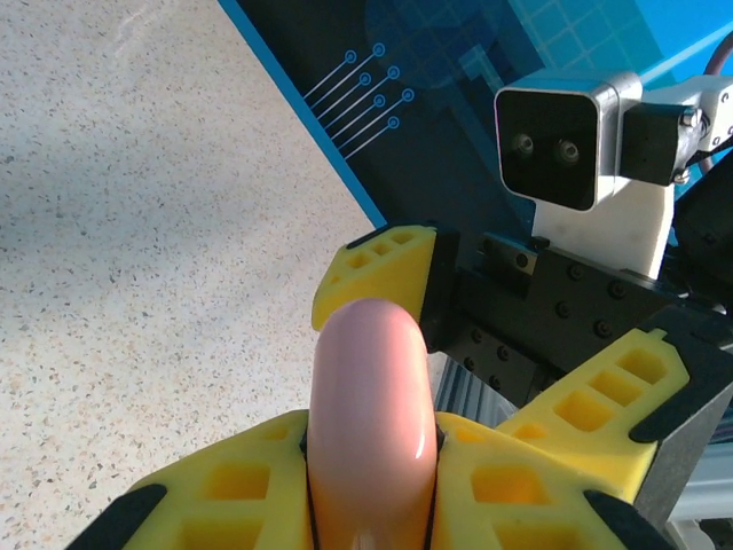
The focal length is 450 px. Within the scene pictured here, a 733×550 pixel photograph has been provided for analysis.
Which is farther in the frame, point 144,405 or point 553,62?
point 553,62

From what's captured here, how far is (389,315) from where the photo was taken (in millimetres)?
80

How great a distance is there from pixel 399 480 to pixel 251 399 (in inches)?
11.96

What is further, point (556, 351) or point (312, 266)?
point (312, 266)

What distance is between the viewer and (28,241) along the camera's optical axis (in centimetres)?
26.9

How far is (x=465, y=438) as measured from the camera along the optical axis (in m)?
0.079

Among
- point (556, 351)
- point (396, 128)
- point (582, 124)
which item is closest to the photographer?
point (582, 124)

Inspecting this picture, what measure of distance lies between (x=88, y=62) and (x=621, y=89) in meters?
0.408

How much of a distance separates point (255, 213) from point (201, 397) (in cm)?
20.4

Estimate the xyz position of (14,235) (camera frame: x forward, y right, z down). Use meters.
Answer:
(0.264, -0.211, -0.023)

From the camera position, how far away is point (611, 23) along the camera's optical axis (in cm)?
52.5

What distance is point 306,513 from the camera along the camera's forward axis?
6.8 cm

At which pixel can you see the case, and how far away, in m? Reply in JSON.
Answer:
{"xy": [372, 401], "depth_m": 0.069}

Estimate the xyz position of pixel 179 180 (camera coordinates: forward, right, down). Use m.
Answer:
(0.390, -0.165, -0.083)

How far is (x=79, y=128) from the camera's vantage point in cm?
33.4

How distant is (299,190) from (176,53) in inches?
7.61

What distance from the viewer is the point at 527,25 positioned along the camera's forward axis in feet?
1.816

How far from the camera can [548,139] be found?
0.150 m
